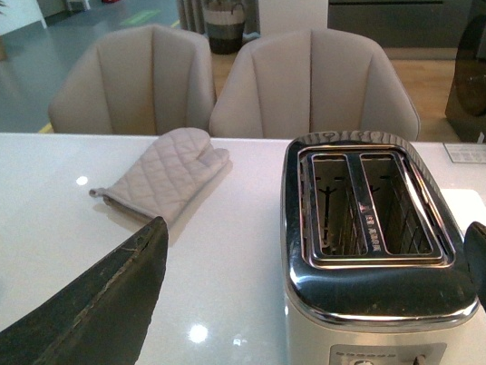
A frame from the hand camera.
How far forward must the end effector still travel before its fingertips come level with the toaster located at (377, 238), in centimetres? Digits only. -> 15.0
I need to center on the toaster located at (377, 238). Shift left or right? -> right
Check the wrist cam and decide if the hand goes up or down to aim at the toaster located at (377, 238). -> down
